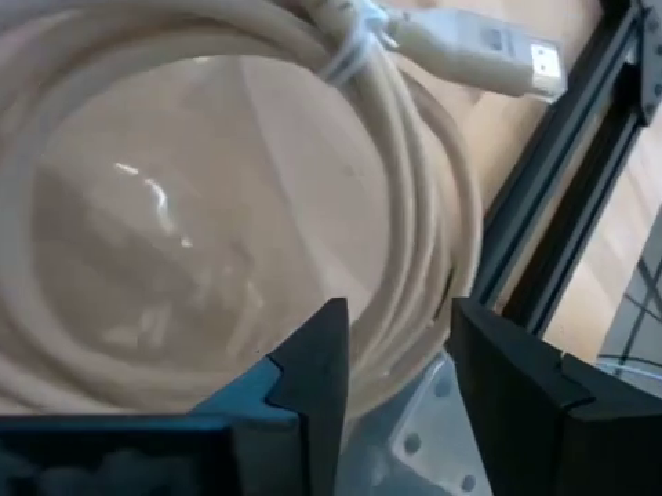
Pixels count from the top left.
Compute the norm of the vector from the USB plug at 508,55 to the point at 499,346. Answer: 8.1 centimeters
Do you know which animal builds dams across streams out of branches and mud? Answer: The beaver.
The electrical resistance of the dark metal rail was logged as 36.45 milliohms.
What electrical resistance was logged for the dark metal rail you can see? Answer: The dark metal rail's resistance was logged as 36.45 milliohms.
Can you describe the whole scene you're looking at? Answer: A pale coiled cable, held together with a tie and apparently in clear plastic, lies on a light wooden surface. Two dark gripper fingers reach in from the bottom of the view. Dark metal rails and a plate with holes can be seen on the right and below.
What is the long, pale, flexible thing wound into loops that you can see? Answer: A coiled cable.
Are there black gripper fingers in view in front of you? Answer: Yes, there are.
